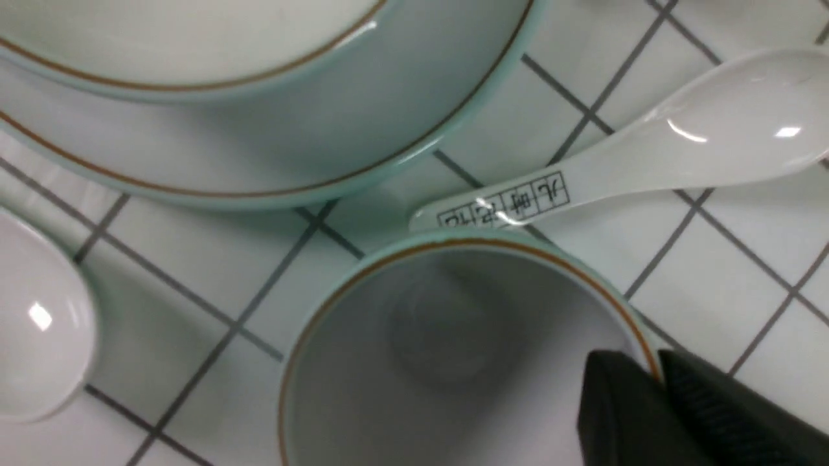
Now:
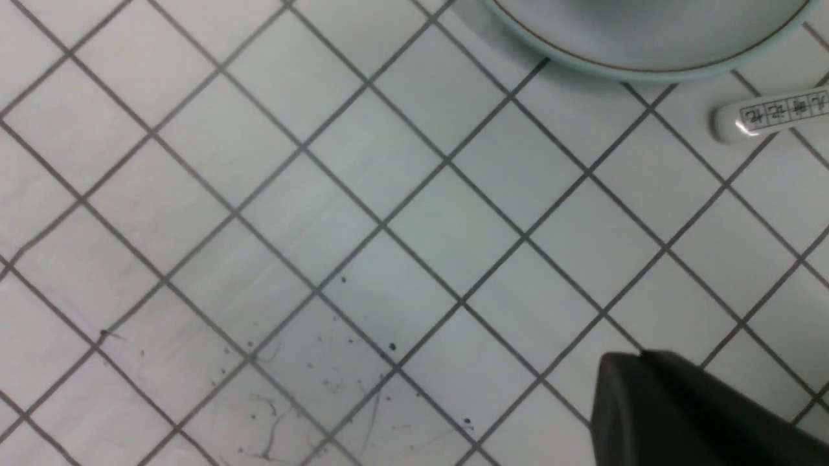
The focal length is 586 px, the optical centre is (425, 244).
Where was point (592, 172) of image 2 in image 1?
[242, 324]
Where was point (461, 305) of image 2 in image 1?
out of view
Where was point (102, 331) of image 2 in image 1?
out of view
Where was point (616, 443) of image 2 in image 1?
on the gripper
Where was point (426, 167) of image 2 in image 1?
out of view
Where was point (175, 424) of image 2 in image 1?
out of view
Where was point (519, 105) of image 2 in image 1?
[118, 243]
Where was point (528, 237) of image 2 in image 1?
[160, 428]
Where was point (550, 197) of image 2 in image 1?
[184, 368]
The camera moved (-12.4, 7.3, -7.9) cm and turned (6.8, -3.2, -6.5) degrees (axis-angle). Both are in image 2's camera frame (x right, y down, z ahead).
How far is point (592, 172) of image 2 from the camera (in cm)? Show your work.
Match in image 1: (242, 324)
Lens distortion: small
With the camera's turn undone = (242, 324) rotated by (-6.8, 3.2, 6.5) degrees = (262, 375)
Disparity in x = 262 − 592 = -330 px
Pixels from centre = 262 − 425 = -163 px
Depth = (focal length × move right − pixels from centre × move ahead) / disparity = (586 × (-12.4) − (-163) × (-7.9)) / (-330) = (-7266.4 − 1287.7) / (-330) = -8554.1 / (-330) = 25.9 cm
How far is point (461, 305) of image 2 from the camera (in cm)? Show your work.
Match in image 1: out of view, so can't triangulate
Estimated depth ≈ 25.6 cm
